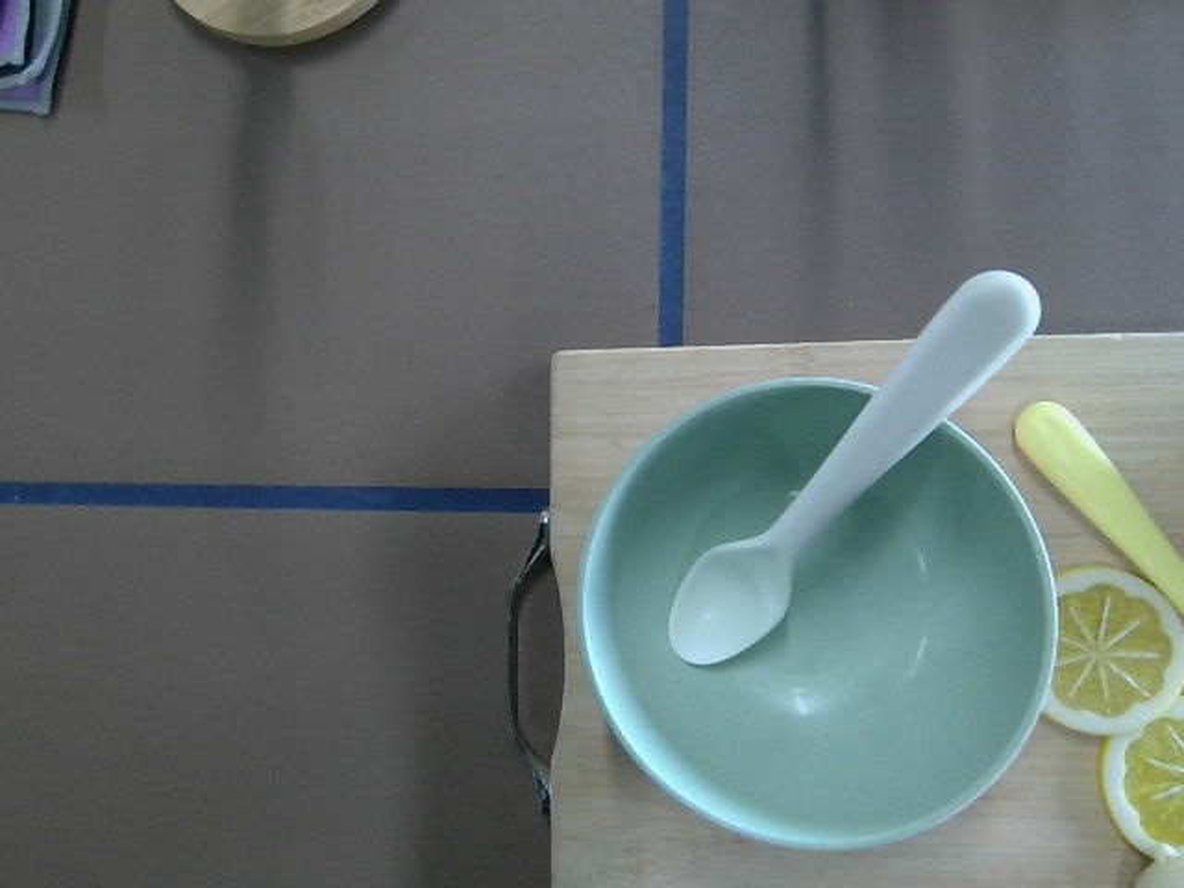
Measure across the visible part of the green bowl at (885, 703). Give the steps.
Real size ≈ 13.3 cm
Opposite edges: (818, 380), (818, 848)
Size in pixels = 848 - 380 = 468 px
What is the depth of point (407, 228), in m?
0.364
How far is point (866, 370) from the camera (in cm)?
32.1
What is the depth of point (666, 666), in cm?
29.0
